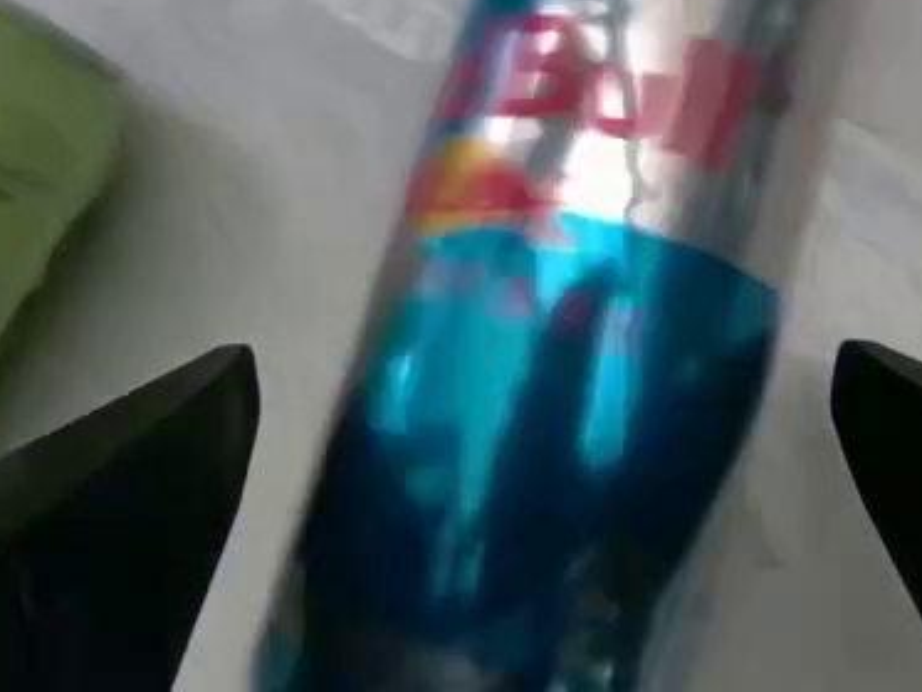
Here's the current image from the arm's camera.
To face the blue-and-silver beverage can at [559, 374] head-on, the hand should translate 2 millimeters to the left and 12 millimeters up.
